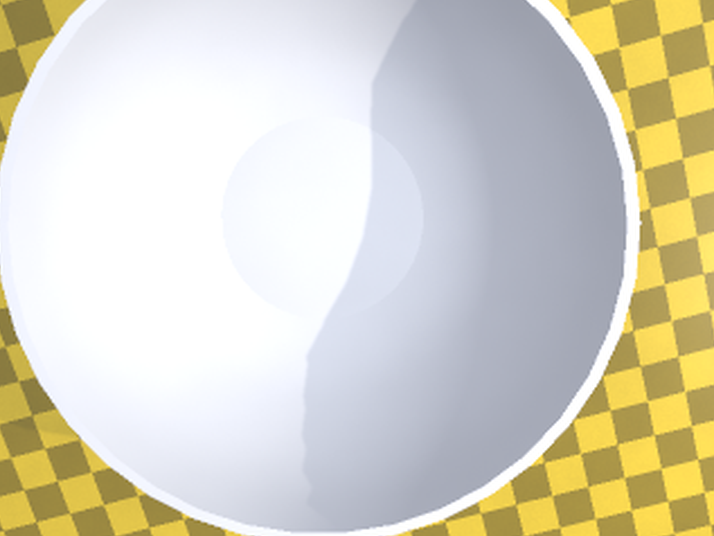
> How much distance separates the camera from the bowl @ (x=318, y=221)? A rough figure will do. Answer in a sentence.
Its depth is about 277 millimetres.
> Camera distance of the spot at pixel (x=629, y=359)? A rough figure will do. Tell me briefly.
Approximately 290 millimetres.
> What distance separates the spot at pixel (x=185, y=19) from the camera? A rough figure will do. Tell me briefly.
Roughly 238 millimetres.
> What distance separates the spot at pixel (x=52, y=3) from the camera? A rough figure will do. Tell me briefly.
268 millimetres, roughly.
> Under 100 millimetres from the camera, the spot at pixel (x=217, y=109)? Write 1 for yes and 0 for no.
0
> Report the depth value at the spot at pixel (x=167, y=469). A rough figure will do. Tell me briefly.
Approximately 238 millimetres.
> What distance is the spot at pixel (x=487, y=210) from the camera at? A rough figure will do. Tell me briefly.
Approximately 268 millimetres.
